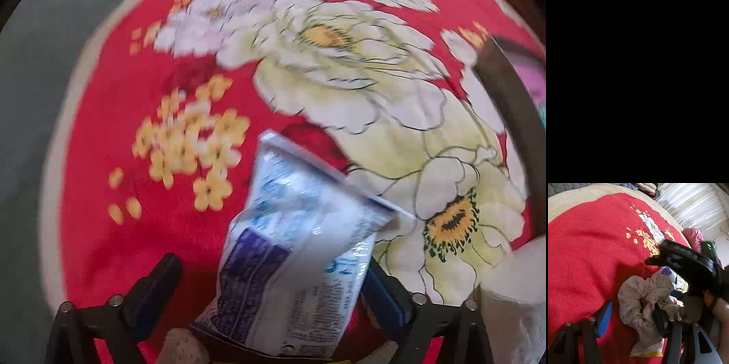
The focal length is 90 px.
(1) I'm checking: the yellow-edged packet located at (647, 350) further than 1 inch from the camera? Answer yes or no.
Solution: Yes
(2) i need the depth for the point at (648, 310)
Solution: 3.8 inches
(3) I need to know if the floral scrunchie located at (641, 301) is closer than 7 inches to the camera. Answer yes or no.
Solution: Yes
(4) What distance is the point at (656, 243) from the camera at?
Solution: 10.6 inches
(5) Give the depth of the point at (615, 323) relative to the camera.
Solution: 3.7 inches
(6) How far away from the viewer does the point at (614, 293) sit?
Solution: 4.4 inches
